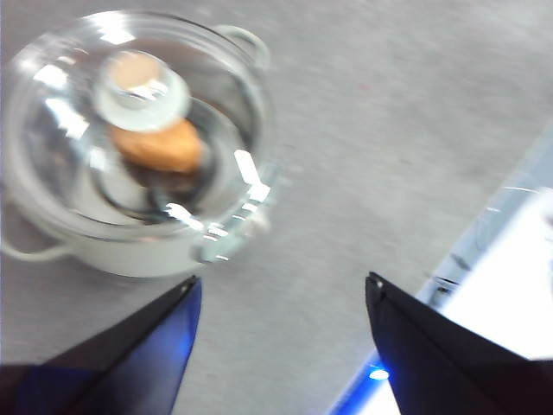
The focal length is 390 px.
To slide the potato toward the centre of the photo, which side of it should you push on, right or left?
(1) left
(2) right
Answer: 1
If the photo were rotated 180 degrees, which side would the lid end up on, right or left?
(1) left
(2) right
Answer: 2
Gripper yanks the lid sideways, camera view: which way does it go, left or right?
(1) right
(2) left
Answer: 1
If this photo were rotated 90 degrees clockwise, would the pot at 165,251 end up nearer the bottom or top?
(1) bottom
(2) top
Answer: 2
Is the pixel column number of the potato lower than that of the image's centre column?
(1) yes
(2) no
Answer: 1
